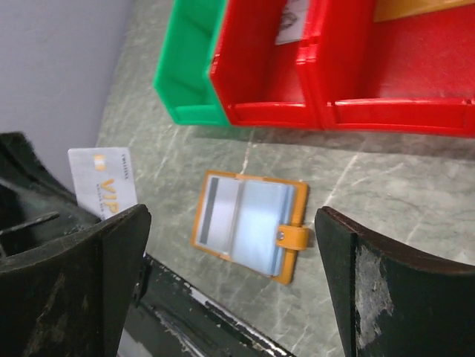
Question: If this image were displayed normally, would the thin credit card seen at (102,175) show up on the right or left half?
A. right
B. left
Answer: B

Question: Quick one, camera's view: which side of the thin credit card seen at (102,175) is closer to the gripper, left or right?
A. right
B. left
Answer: A

